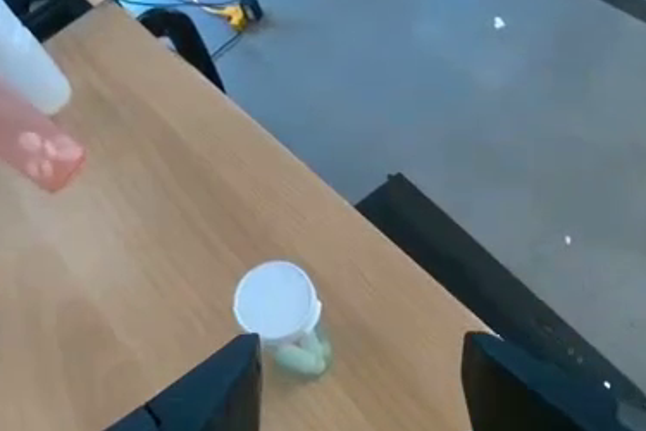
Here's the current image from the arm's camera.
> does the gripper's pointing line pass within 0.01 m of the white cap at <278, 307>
No
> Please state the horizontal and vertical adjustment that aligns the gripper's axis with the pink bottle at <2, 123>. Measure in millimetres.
Left: 127 mm, up: 31 mm
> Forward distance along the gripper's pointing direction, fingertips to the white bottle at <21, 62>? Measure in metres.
0.203 m
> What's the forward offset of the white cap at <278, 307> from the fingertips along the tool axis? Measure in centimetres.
6.4 cm
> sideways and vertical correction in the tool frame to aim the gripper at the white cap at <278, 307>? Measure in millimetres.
Left: 23 mm, down: 21 mm
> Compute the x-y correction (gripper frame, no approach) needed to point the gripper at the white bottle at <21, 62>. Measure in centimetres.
Left: 16.3 cm, up: 5.0 cm
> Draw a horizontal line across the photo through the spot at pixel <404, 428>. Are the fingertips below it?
No
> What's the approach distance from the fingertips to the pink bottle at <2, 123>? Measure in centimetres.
11.1 cm
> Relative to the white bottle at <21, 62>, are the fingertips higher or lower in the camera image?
Lower
